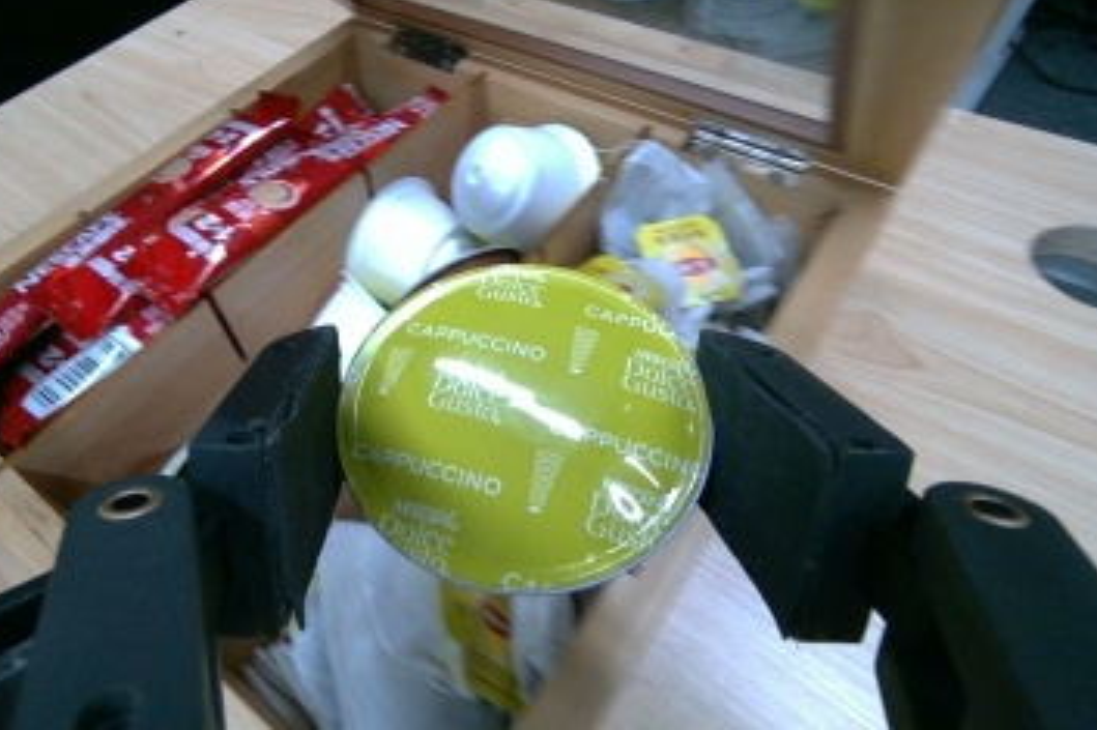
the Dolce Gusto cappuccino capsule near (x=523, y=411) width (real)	4.7 centimeters
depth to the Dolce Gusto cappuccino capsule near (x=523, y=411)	8.4 centimeters
